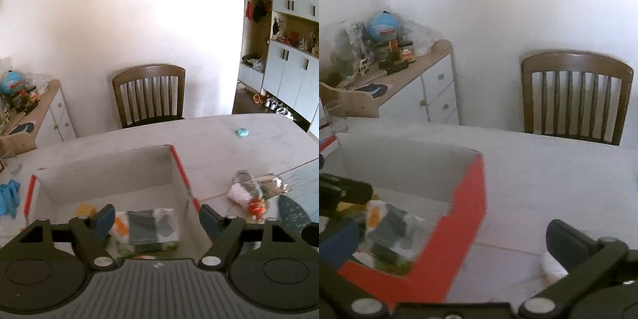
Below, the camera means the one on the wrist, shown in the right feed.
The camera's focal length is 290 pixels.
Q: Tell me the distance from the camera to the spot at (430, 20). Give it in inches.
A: 46.2 inches
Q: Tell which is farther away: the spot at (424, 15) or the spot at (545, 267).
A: The spot at (424, 15)
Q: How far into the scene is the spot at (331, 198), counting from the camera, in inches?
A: 6.3 inches
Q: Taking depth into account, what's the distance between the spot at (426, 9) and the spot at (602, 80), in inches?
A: 31.3 inches
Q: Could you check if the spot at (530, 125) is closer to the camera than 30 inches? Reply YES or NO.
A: NO
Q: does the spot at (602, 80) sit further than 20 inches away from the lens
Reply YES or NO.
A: YES
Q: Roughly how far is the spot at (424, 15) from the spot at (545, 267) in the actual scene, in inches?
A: 46.2 inches
